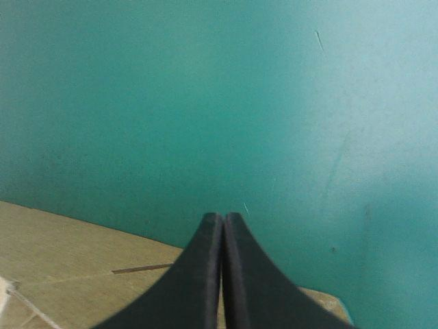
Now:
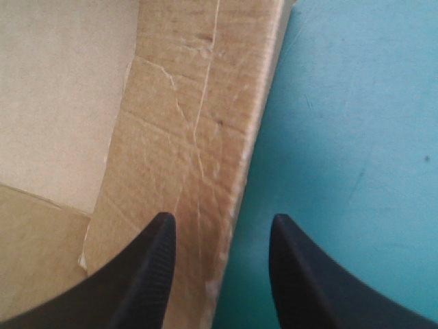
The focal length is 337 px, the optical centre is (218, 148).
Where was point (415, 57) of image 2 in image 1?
[308, 174]
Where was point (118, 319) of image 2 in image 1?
on the gripper
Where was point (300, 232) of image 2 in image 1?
on the gripper
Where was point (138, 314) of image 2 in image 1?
on the gripper
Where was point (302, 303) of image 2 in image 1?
on the gripper
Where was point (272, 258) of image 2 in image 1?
on the gripper
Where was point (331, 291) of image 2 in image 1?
on the gripper
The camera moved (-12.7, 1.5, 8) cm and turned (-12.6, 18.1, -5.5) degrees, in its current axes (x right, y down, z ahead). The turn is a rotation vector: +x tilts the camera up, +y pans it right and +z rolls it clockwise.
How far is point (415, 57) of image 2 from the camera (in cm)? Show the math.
In image 1: (308, 174)
Lens distortion: small
Without the rotation = (308, 174) rotated by (12.6, -18.1, 5.5) degrees = (200, 103)
Disparity in x = 200 - 415 = -215 px
Pixels from centre = 200 - 218 = -18 px
Depth = (focal length · move right - pixels from centre · move ahead) / disparity = (337 · (-12.7) - (-18) · 8) / (-215) = (-4279.9 - (-144)) / (-215) = -4135.9 / (-215) = 19.2 cm
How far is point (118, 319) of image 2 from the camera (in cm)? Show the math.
In image 1: it moves with the camera, so can't triangulate
Depth ≈ 6.1 cm
